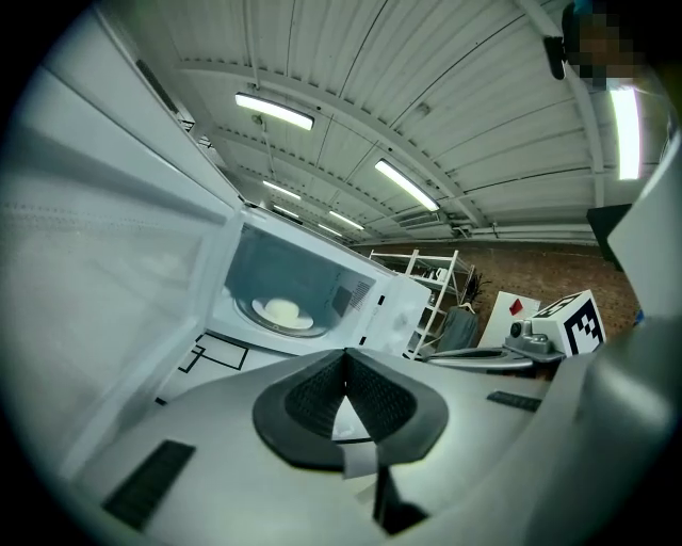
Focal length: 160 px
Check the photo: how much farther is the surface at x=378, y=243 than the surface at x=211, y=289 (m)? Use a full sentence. The depth gap between the surface at x=211, y=289 and the farther surface at x=378, y=243 is 4.96 metres.
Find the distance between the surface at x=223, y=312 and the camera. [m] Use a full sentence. The surface at x=223, y=312 is at a depth of 0.26 metres.
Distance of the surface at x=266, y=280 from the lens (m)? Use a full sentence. From the lens, the surface at x=266, y=280 is about 0.50 metres away.
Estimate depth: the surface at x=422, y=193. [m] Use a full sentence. The surface at x=422, y=193 has a depth from the camera of 2.15 metres.
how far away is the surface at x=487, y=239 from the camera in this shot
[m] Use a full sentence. Looking through the camera, the surface at x=487, y=239 is about 2.25 metres away.
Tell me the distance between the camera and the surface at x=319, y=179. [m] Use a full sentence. The estimated depth of the surface at x=319, y=179 from the camera is 3.55 metres.
